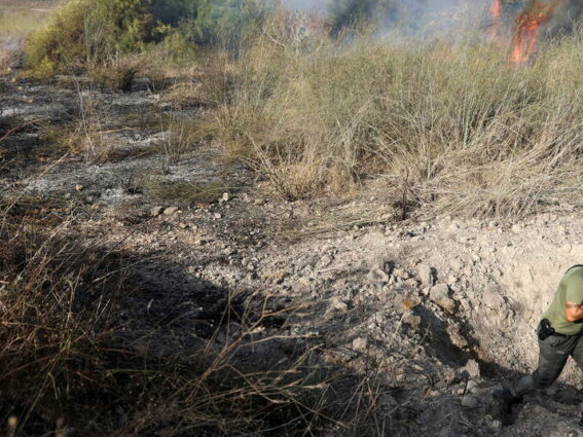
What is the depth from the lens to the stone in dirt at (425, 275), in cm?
441.4
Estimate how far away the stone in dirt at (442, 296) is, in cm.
424.2
